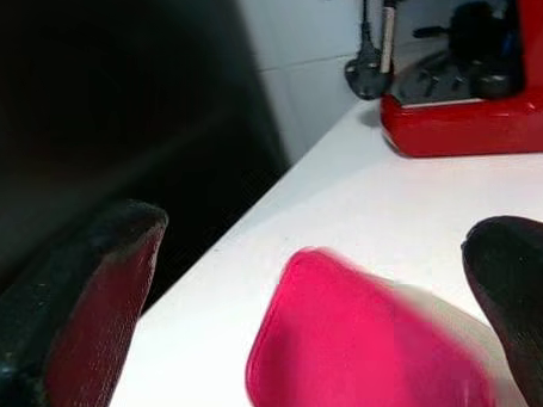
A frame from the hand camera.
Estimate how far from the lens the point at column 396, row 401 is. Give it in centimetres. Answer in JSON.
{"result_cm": 12.7}
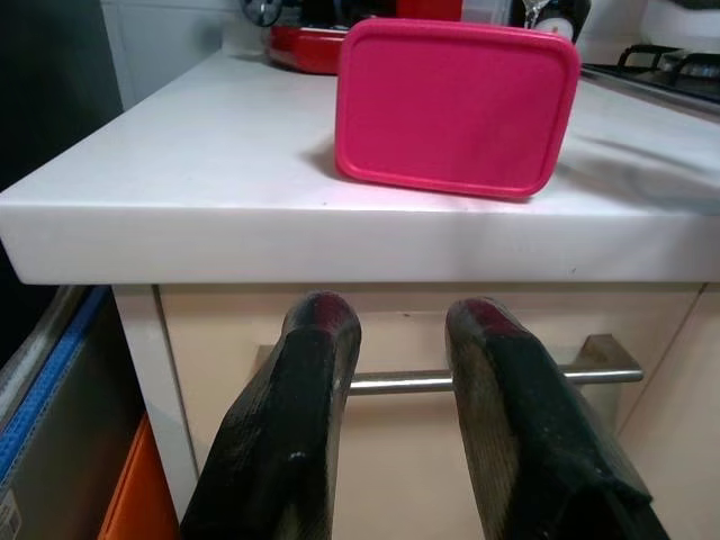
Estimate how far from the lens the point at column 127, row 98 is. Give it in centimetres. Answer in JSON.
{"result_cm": 70.7}
